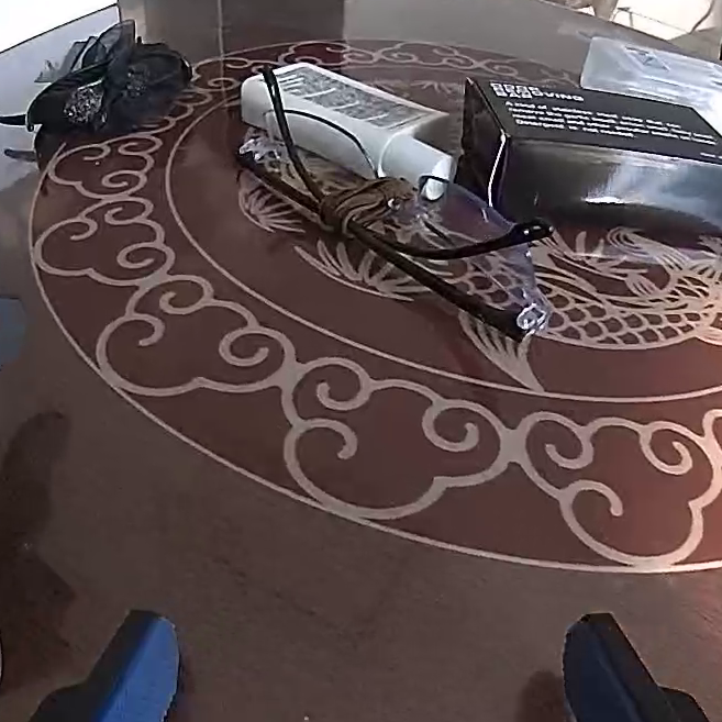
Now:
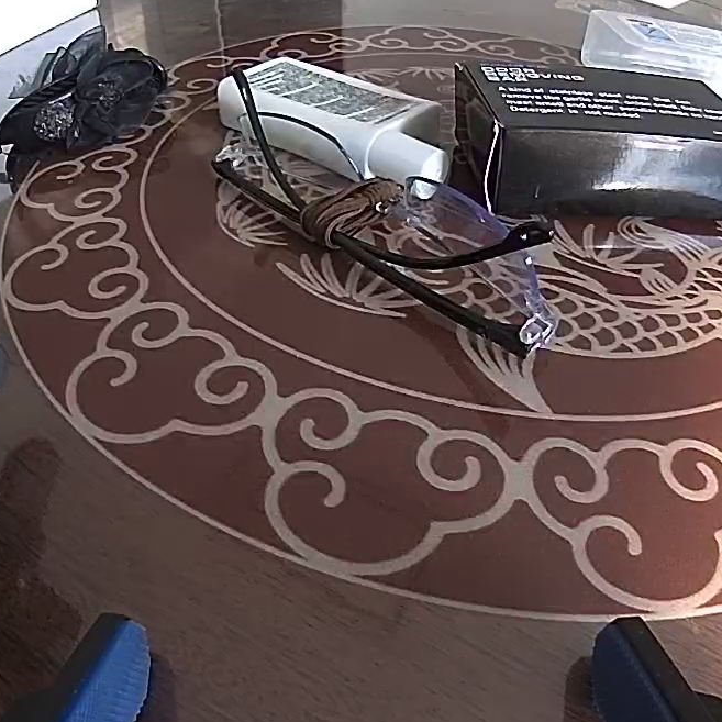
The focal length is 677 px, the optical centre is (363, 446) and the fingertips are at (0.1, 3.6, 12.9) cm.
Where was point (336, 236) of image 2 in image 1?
[352, 225]
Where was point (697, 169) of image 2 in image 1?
[683, 188]
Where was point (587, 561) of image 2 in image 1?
[573, 517]
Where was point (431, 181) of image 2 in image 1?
[443, 181]
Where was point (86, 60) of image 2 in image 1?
[116, 51]
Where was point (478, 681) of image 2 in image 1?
[475, 617]
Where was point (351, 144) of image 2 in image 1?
[369, 144]
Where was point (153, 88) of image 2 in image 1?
[178, 82]
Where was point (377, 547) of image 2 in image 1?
[385, 495]
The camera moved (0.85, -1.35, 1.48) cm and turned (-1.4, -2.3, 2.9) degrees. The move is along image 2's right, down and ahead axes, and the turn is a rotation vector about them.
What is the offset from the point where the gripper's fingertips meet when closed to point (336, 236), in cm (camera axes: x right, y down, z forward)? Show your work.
Match in image 1: (352, 225)
Lens distortion: small
With the camera's turn undone = (352, 225) rotated by (1.4, 2.3, -2.9) degrees = (368, 207)
Shift in x = 368 - 336 = 32 px
Pixels from centre = 368 - 363 = 5 px
Depth = (focal length * move right - pixels from centre * move ahead) / shift = (677 * 0.85 - 5 * 1.48) / 32 = (575.45 - 7.4) / 32 = 568.05 / 32 = 17.8 cm
Right of the camera: about -0.7 cm
Down from the camera: about -5.7 cm
Offset = (right, down, depth) - fingertips = (-0.7, -5.7, 17.8) - (0.1, 3.6, 12.9) = (-0.8, -9.3, 4.9) cm
Between the fingers? no
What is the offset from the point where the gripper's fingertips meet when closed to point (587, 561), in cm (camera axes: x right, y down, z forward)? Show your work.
Match in image 1: (573, 517)
Lens distortion: small
With the camera's turn undone = (573, 517) rotated by (1.4, 2.3, -2.9) degrees = (606, 490)
Shift in y = 490 - 561 = -71 px
Pixels from centre = 490 - 446 = 44 px
Depth = (focal length * move down - pixels from centre * move ahead) / shift = (677 * (-1.35) - 44 * 1.48) / (-71) = (-913.95 - 65.12) / (-71) = -979.07 / (-71) = 13.8 cm
Right of the camera: about 4.8 cm
Down from the camera: about 2.5 cm
Offset = (right, down, depth) - fingertips = (4.8, 2.5, 13.8) - (0.1, 3.6, 12.9) = (4.7, -1.1, 0.9) cm
Between the fingers? maybe
